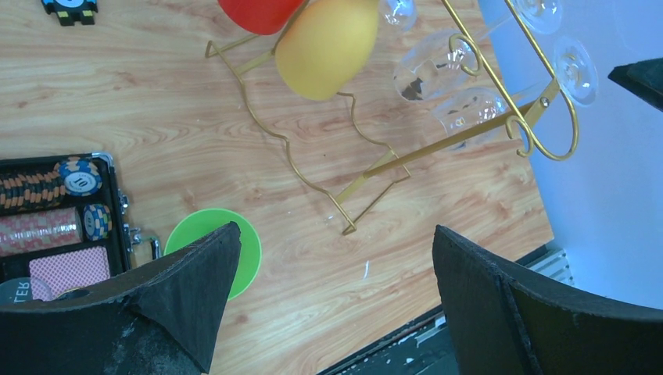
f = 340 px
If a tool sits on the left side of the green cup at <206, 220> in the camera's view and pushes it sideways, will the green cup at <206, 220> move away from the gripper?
no
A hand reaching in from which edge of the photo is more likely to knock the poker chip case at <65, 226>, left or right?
left
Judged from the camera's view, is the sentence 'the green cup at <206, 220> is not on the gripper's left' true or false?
false
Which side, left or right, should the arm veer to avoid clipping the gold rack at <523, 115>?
left
